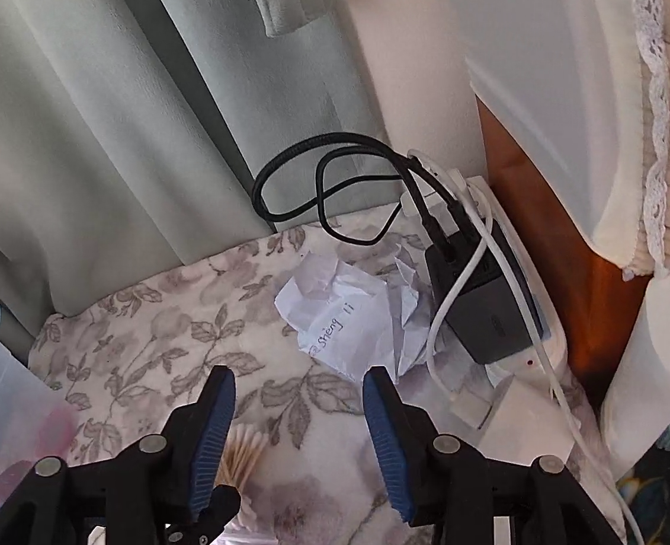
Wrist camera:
Question: Where in the image do you see the paper ball, and how far from the camera (in cm)? Write unknown for anything that's not in the picture.
Answer: (348, 324), 18.6 cm

Question: Tell me the distance from the camera to point (54, 263). Measure in cm.
Answer: 36.5

Question: Depth to point (517, 447), please. Measure in cm.
Answer: 14.0

Question: Find the black charger. Give the pixel, then the depth in cm. Write unknown for anything that's not in the picture.
Answer: (478, 312), 15.2 cm

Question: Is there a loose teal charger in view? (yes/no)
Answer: no

Question: Is there a swab bag in this image? (yes/no)
Answer: yes

